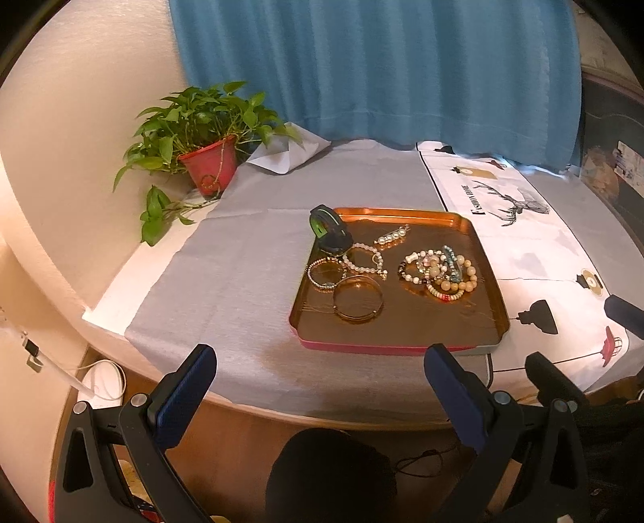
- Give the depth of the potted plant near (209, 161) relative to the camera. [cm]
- 49.7 cm
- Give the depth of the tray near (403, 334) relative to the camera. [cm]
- 25.5 cm
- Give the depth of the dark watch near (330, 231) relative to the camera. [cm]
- 33.4 cm
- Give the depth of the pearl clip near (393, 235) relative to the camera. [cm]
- 36.6 cm
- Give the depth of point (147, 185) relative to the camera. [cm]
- 49.5 cm
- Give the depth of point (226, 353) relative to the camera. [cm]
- 26.9 cm
